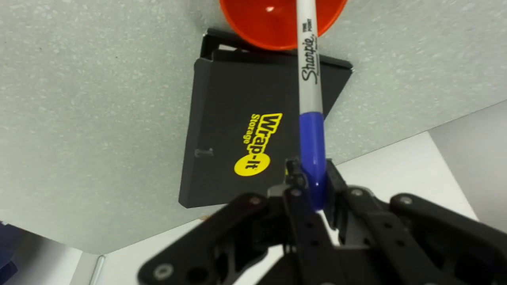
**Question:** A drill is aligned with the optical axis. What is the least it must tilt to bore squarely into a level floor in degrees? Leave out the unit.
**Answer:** 47

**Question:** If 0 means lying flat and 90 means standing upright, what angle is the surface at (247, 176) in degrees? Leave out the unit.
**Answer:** 13

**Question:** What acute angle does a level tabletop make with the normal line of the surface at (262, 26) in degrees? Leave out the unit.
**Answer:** 9

